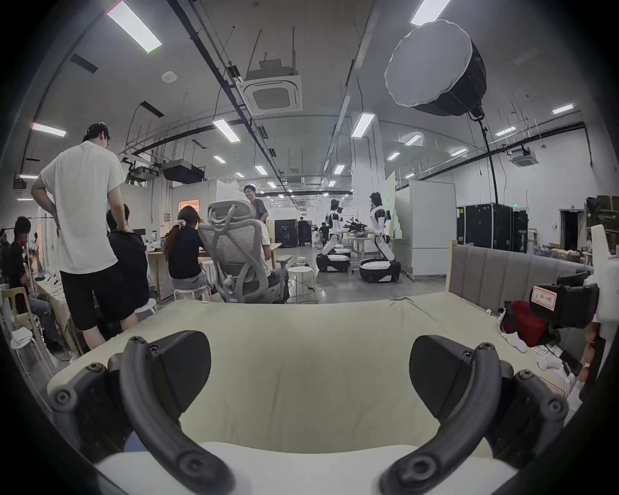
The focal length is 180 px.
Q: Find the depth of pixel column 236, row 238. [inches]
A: The camera is 43.8 in from pixel column 236, row 238.
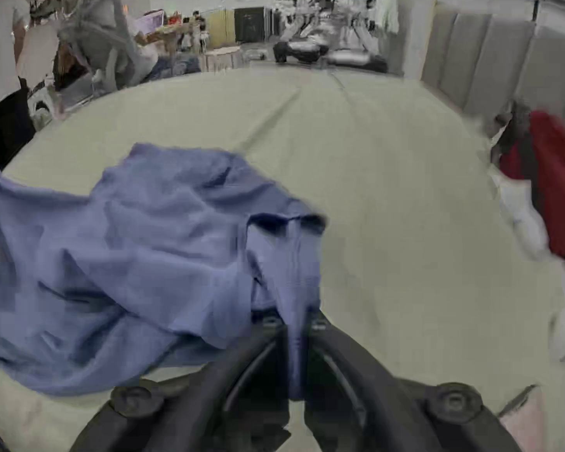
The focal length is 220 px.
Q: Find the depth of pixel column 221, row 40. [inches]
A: The camera is 201.0 in from pixel column 221, row 40.
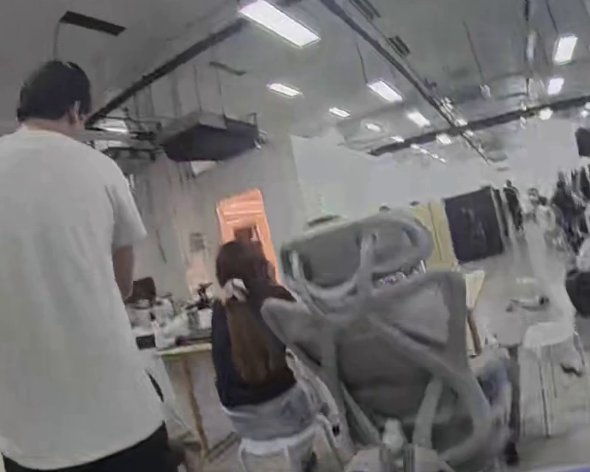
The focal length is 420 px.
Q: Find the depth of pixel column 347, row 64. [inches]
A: The camera is 288.7 in from pixel column 347, row 64.
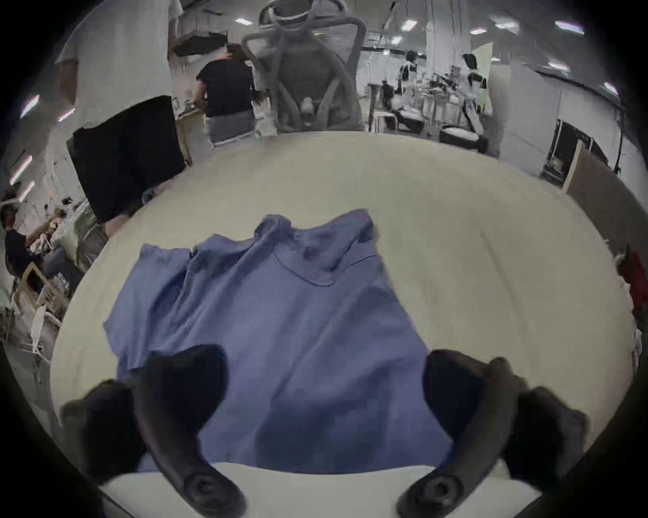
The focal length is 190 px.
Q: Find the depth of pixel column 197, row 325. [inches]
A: The camera is 5.6 in from pixel column 197, row 325.
